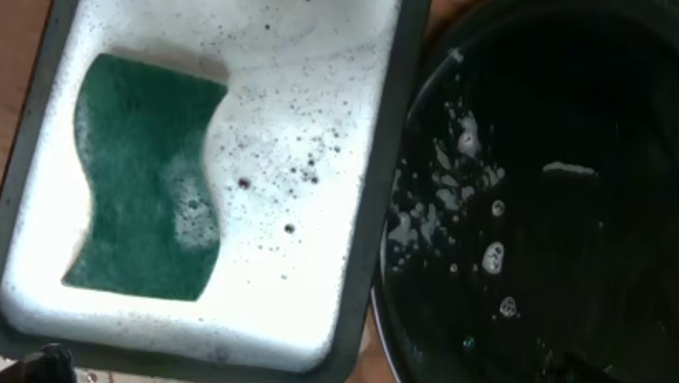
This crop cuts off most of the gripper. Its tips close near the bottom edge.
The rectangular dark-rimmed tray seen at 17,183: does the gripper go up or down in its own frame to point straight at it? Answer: down
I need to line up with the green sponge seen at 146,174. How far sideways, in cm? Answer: 7.9cm to the left
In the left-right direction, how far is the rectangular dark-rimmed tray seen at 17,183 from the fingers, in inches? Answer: 5.6in to the left
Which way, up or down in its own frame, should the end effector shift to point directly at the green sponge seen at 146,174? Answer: down
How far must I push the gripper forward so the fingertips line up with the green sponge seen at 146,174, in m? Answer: 0.170m
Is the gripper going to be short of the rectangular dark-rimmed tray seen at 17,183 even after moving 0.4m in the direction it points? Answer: no
